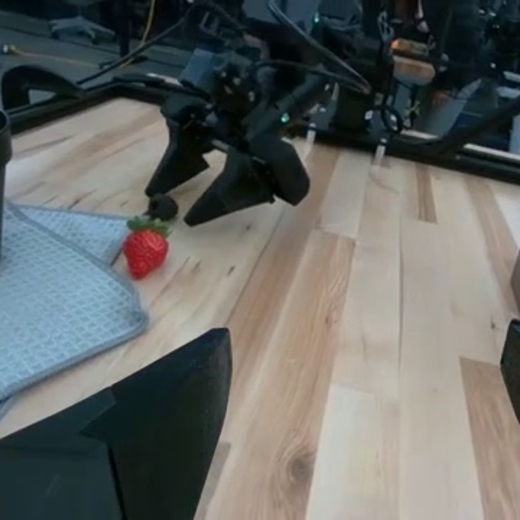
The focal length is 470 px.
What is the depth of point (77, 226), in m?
0.392
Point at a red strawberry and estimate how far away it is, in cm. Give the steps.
Pixel: (145, 244)
Edges: (123, 248), (168, 248)
Span in pixels = 168 - 123 = 45 px
True span ~ 3.3 cm
Depth = focal length * true span / span in pixels = 470 * 3.3 / 45 = 34.5 cm
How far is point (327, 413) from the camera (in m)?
0.277
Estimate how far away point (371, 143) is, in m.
0.723
